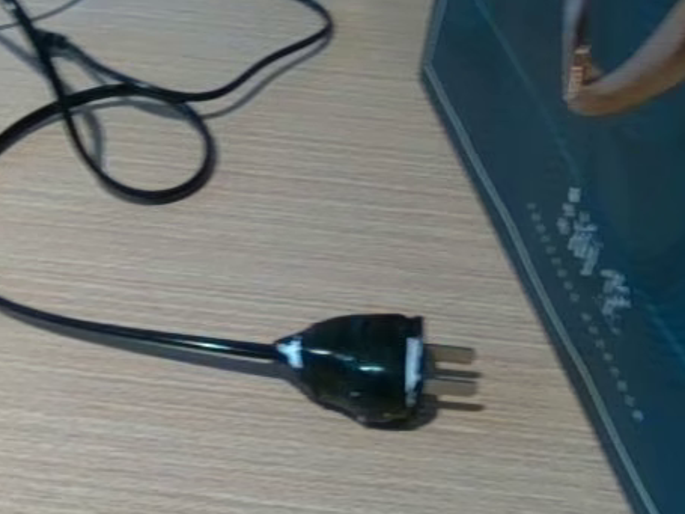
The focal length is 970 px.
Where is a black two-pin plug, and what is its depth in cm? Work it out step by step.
Pixel: (365, 362)
Opposite edges: (372, 314), (377, 425)
Apparent span = sqrt((377 - 372)**2 + (425 - 314)**2) = 111 px
Actual span ~ 3.4 cm
Distance = focal length * actual span / apparent span = 970 * 3.4 / 111 = 29.7 cm
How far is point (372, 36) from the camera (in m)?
0.451
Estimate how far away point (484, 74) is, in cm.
35.7
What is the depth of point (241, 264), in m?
0.343
